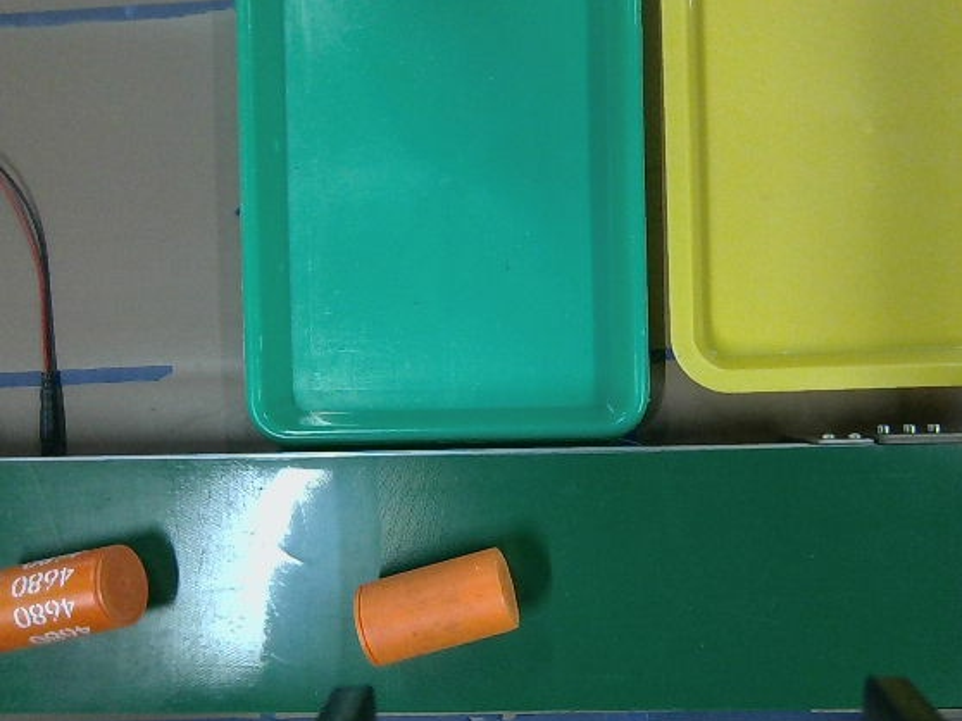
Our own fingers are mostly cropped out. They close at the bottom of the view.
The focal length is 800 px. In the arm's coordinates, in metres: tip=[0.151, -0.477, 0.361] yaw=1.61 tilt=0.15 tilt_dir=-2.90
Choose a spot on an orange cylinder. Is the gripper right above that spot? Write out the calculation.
Orange cylinder: pixel (457, 601)
Where the gripper would land: (595, 530)
Offset right in the picture ≈ -0.075 m
Offset up in the picture ≈ -0.034 m
Picture right, in the arm's axes = (cos(yaw), sin(yaw)) = (cos(1.61), sin(1.61)) = (-0.039, 0.999)
Picture up, in the arm's axes = (-sin(yaw), cos(yaw)) = (-0.999, -0.039)
Move = offset right × picture right + offset up × picture up = -0.075 × (-0.039, 0.999) + (-0.034) × (-0.999, -0.039) = (0.037, -0.074) m
Target = tip + move = (0.151, -0.477) + (0.037, -0.074) = (0.188, -0.551) m
Distance to move = √(0.037² + (-0.074)²) = 0.083 m
Lined up (within 0.02 m)? 0.083 ≥ 0.02, so no
